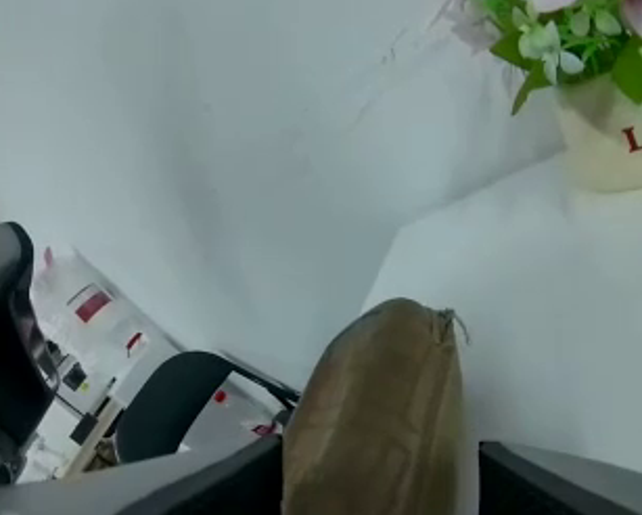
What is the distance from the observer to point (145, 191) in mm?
615

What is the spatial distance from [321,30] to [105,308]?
3.746ft

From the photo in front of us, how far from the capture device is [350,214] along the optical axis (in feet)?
1.387

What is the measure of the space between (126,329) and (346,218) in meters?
1.025

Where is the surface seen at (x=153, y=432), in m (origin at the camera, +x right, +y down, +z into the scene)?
(-0.467, 0.452, 0.751)

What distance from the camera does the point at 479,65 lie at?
24.6 centimetres

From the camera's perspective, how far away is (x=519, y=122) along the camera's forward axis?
0.840 ft

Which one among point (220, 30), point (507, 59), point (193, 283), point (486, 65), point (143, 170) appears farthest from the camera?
point (193, 283)

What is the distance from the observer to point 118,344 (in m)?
1.047

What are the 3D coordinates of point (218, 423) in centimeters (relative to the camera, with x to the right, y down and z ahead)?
(-31.2, 47.3, 84.6)

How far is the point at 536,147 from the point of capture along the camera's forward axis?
0.853ft

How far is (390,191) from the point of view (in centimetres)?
37.3

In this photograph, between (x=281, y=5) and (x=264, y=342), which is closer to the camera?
(x=281, y=5)

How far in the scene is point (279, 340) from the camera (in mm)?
736

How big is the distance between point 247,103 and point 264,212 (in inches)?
6.42

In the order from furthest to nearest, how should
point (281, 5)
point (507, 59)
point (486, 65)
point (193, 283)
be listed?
point (193, 283), point (281, 5), point (486, 65), point (507, 59)

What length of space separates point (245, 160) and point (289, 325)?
35.9 centimetres

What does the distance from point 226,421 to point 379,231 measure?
2.468 feet

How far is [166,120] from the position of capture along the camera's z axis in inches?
18.50

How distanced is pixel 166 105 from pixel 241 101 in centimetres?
14.7

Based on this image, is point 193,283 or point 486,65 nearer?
point 486,65

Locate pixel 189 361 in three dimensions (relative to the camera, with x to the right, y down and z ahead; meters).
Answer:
(-0.397, 0.297, 0.897)
